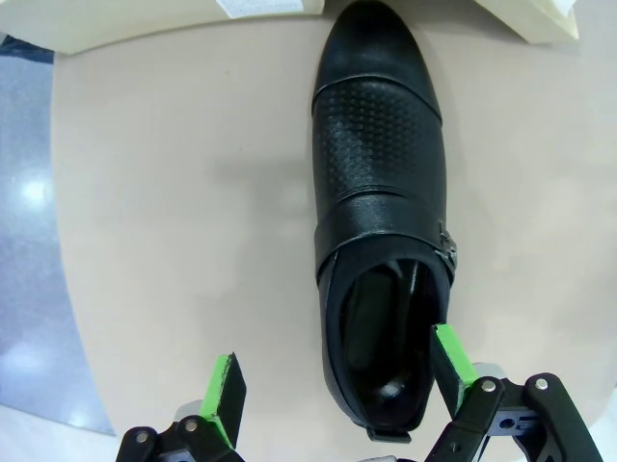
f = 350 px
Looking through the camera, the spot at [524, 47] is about 0.21 metres away.
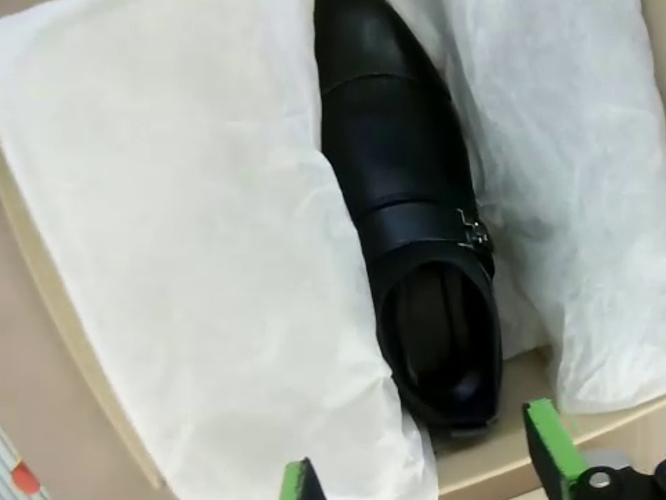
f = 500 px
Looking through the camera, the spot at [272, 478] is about 0.22 metres away.
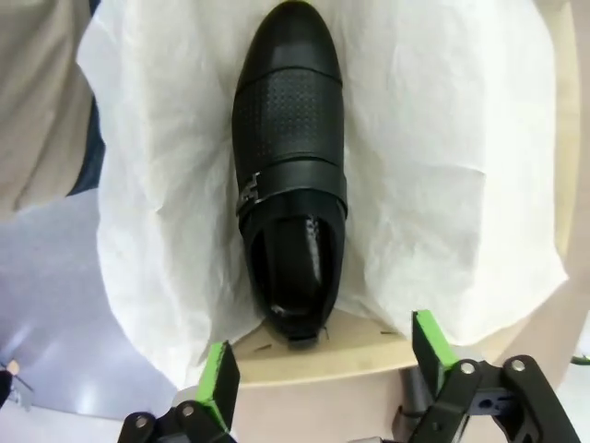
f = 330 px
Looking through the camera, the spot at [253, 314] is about 0.27 metres away.
